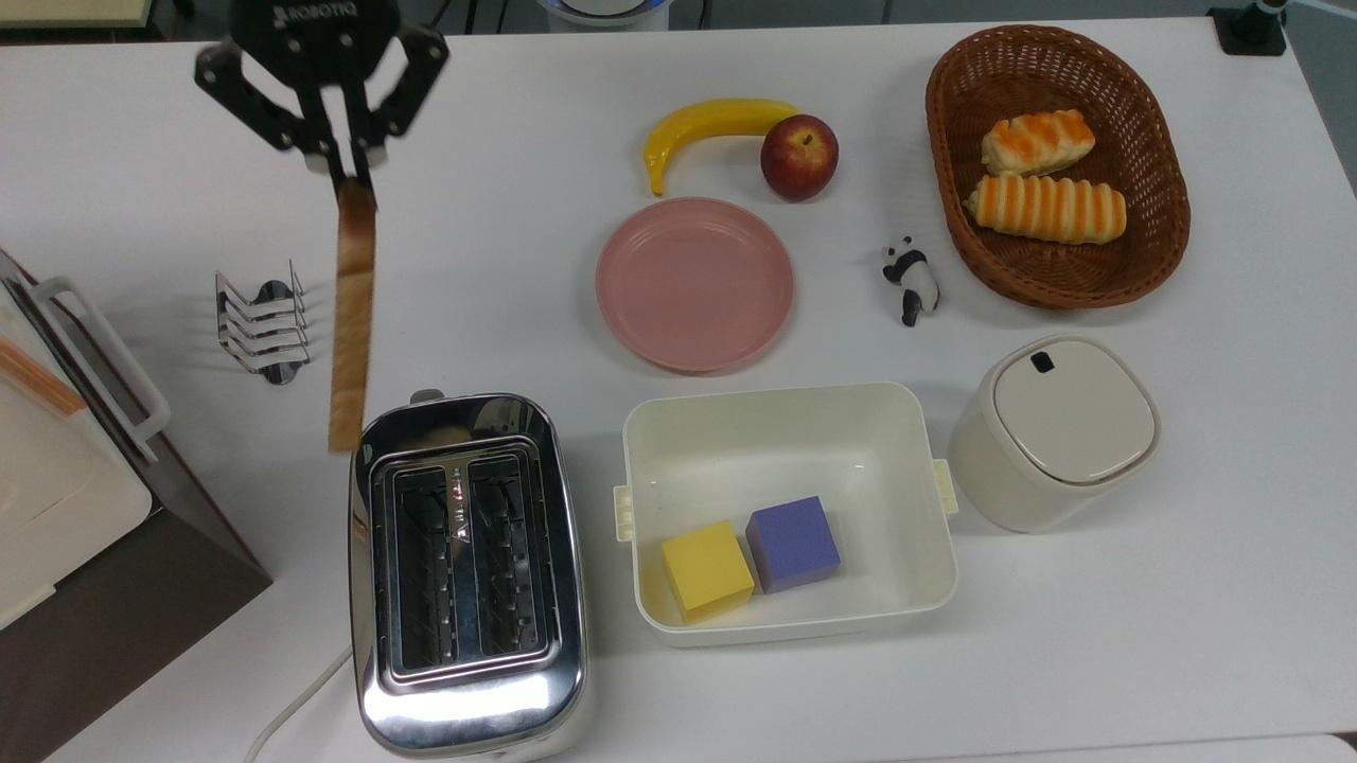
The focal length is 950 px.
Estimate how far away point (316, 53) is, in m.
0.485
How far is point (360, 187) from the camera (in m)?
0.537
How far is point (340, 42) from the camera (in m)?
0.478
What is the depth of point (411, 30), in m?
0.500
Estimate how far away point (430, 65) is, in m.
0.506
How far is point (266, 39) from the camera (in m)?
0.474
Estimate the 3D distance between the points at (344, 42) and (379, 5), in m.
0.026
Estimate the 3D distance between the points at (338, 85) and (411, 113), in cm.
4.0
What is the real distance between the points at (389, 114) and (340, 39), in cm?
4.9
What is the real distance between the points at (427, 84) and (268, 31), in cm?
8.1
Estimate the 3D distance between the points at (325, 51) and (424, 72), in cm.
5.0
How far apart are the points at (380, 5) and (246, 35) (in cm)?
6.7
